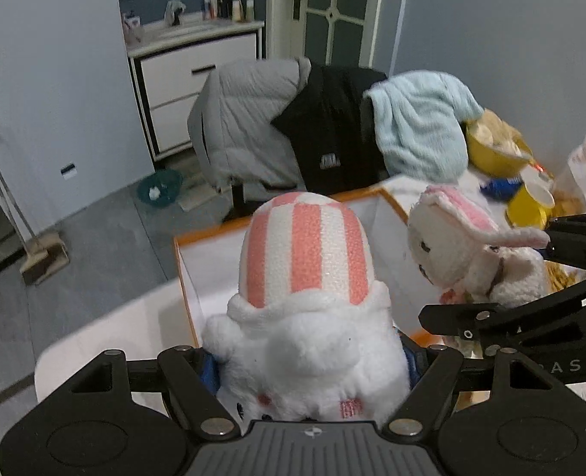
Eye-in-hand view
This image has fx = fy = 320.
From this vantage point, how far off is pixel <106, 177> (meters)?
1.503 m
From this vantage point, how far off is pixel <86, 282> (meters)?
1.226 m
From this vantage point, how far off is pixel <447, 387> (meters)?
0.070 m
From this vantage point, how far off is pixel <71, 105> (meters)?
1.140 m
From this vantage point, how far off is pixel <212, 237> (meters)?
0.361 m
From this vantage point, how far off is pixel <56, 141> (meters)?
1.184 m
